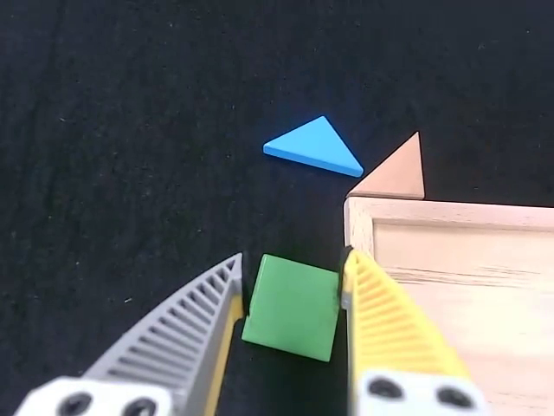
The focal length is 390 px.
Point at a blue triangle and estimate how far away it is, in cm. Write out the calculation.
Position in the image: (313, 148)
Edge pixels: (311, 166), (324, 116)
Apparent span = √((324 - 311)² + (166 - 116)²) = 52 px
Real span ≈ 2.5 cm
Distance = focal length × real span / apparent span = 390 × 2.5 / 52 = 18.8 cm
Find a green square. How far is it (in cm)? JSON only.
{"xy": [292, 305], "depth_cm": 15.4}
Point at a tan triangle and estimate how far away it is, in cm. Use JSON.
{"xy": [395, 170], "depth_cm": 17.8}
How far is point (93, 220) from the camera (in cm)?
16.7
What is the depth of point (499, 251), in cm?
17.6
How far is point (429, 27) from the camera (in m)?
0.21
